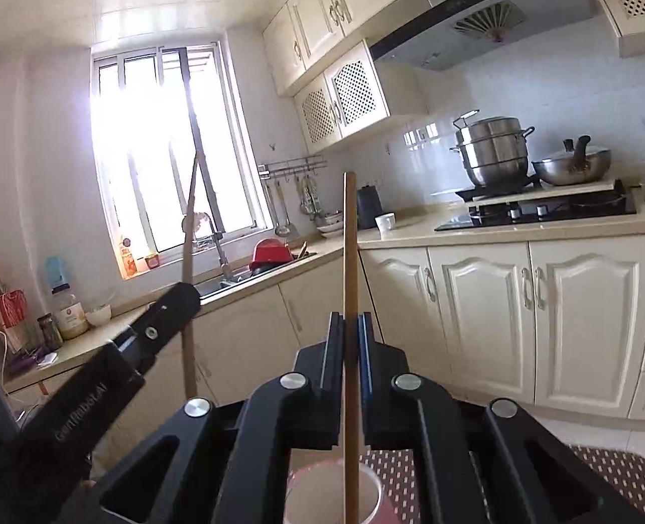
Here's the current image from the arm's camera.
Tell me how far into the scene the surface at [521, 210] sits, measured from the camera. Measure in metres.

0.93

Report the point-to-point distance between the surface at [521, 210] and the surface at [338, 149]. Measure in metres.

1.37

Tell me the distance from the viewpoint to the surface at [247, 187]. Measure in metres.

1.88

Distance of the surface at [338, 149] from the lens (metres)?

2.00

